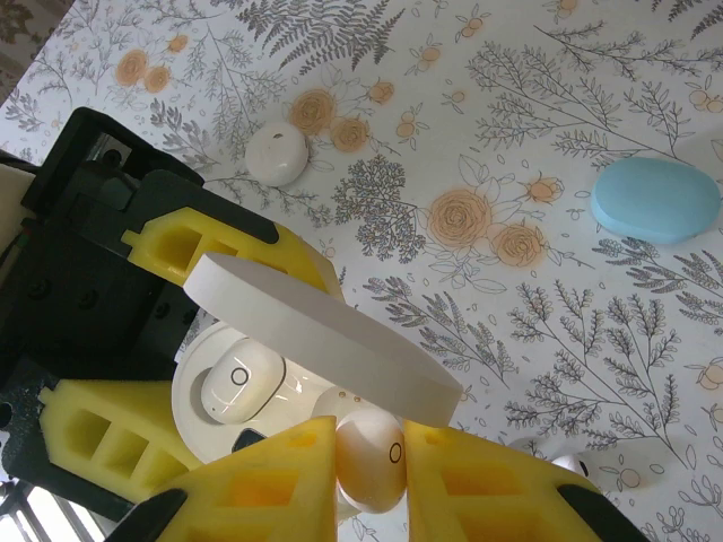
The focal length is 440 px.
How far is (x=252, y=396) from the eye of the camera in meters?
0.101

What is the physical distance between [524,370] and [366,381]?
20.9cm

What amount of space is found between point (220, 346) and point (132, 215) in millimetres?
42

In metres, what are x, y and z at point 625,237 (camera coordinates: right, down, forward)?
(0.151, -0.019, 0.253)

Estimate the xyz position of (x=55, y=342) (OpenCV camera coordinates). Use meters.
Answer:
(-0.089, 0.021, 0.126)

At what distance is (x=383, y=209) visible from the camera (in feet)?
1.007

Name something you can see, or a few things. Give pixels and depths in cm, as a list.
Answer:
- pale blue pebble-shaped case (655, 200): 22.9 cm
- loose white earbud (277, 153): 32.2 cm
- small glossy white earbud (372, 459): 8.6 cm

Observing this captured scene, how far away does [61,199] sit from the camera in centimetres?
11.8

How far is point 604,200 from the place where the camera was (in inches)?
9.39

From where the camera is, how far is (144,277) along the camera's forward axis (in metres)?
0.146

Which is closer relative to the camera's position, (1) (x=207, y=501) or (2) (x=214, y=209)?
(1) (x=207, y=501)

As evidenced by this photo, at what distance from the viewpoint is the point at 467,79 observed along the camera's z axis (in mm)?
307

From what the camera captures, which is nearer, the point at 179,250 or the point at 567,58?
the point at 179,250

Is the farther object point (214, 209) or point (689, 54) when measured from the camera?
point (689, 54)

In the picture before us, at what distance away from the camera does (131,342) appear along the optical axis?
5.87 inches

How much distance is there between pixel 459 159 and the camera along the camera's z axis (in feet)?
0.974

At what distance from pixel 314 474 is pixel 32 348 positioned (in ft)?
0.329

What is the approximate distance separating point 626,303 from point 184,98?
0.384 meters
